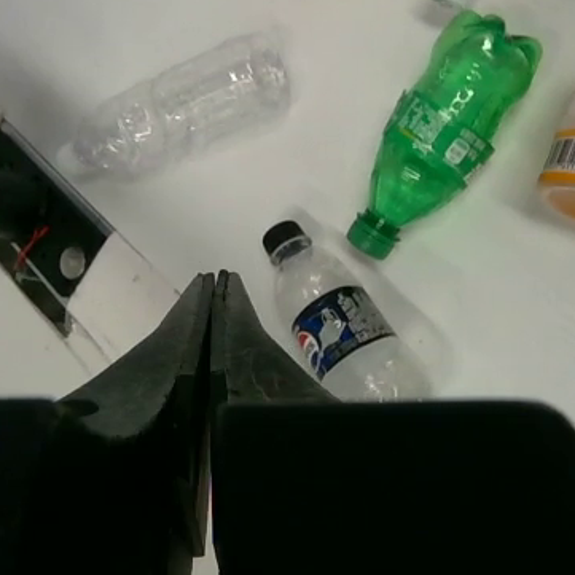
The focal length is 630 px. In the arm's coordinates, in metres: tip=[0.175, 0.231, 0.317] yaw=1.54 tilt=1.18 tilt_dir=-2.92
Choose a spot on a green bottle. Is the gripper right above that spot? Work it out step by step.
Green bottle: at (445, 123)
Where the gripper would land: (476, 327)
Offset right in the picture: about 0.006 m (as if seen from straight overhead; perspective puts the point's pixel left of the landing spot)
Offset up in the picture: about 0.113 m
Picture right, in the arm's axes = (cos(yaw), sin(yaw)) = (cos(1.54), sin(1.54)) = (0.031, 1.000)
Picture up, in the arm's axes = (-sin(yaw), cos(yaw)) = (-1.000, 0.031)
Move = offset right * picture right + offset up * picture up = 0.006 * (0.031, 1.000) + 0.113 * (-1.000, 0.031) = (-0.113, 0.010) m
New position = tip + move = (0.175, 0.231) + (-0.113, 0.010) = (0.062, 0.241) m
Distance to move = sqrt((-0.113)^2 + 0.010^2) = 0.113 m
Lined up (within 0.02 m)? 0.113 >= 0.02, so no
